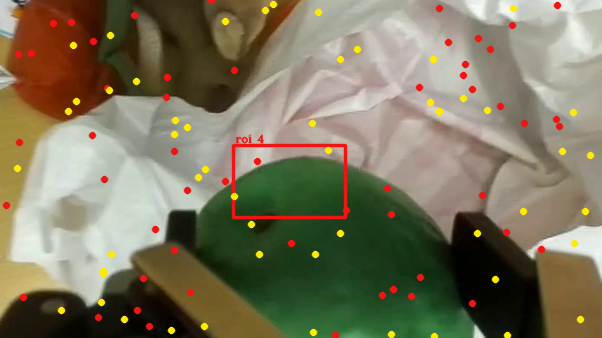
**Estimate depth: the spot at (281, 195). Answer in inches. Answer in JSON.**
{"value_in": 6.0}

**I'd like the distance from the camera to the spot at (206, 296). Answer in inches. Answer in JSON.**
{"value_in": 4.2}

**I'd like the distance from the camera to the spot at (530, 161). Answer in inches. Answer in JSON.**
{"value_in": 18.5}

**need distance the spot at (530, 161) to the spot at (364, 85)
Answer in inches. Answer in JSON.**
{"value_in": 5.1}

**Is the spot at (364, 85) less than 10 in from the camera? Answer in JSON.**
{"value": false}

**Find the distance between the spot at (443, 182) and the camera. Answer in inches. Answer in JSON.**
{"value_in": 18.8}

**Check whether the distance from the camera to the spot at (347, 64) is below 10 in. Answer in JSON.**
{"value": false}

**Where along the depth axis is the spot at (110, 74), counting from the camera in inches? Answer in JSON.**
{"value_in": 13.2}

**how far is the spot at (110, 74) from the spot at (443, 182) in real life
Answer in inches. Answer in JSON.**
{"value_in": 10.2}

